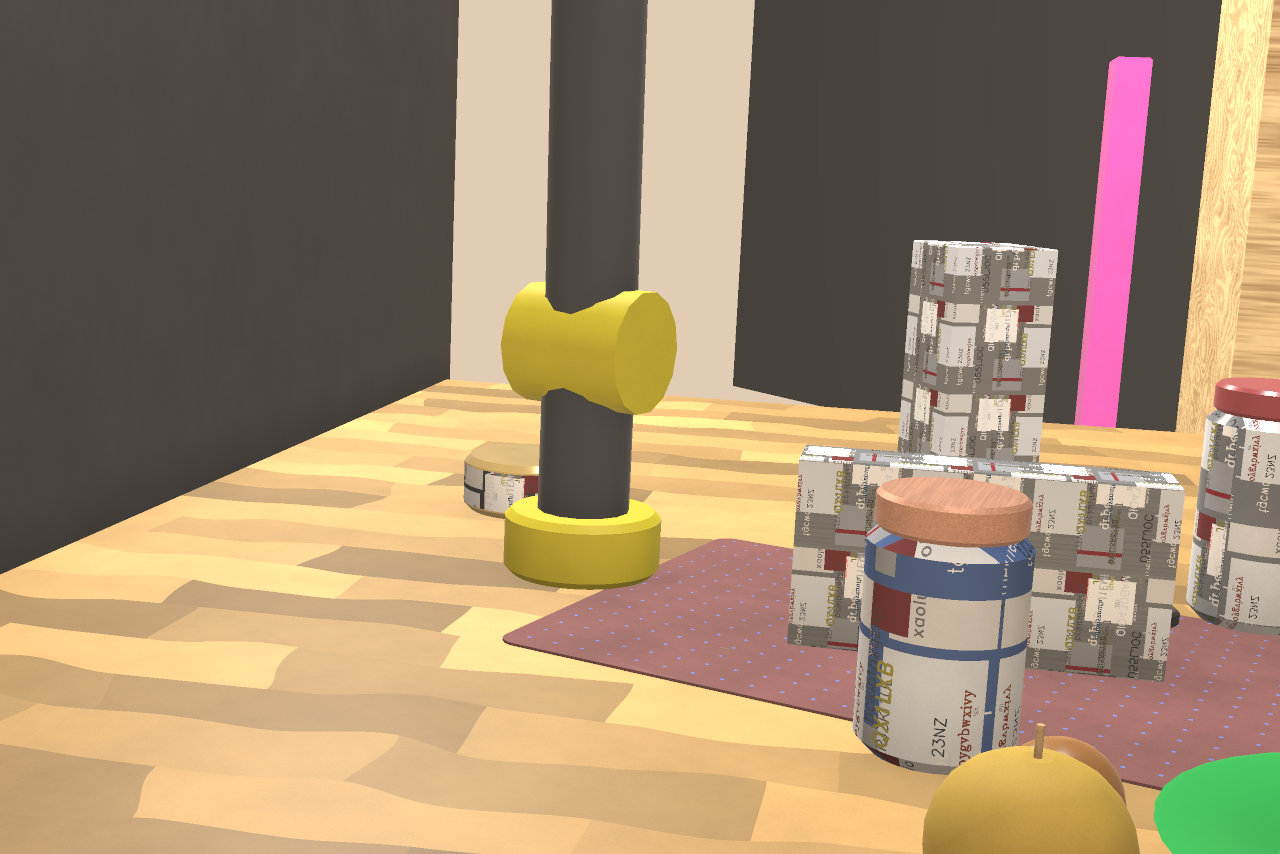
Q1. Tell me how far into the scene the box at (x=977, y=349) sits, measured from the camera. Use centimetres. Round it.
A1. 96cm

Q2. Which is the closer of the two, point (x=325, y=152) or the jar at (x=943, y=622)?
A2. the jar at (x=943, y=622)

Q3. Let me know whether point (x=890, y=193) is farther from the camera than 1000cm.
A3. no

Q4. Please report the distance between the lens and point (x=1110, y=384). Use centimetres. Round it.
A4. 267cm

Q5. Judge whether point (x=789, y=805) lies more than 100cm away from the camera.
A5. no

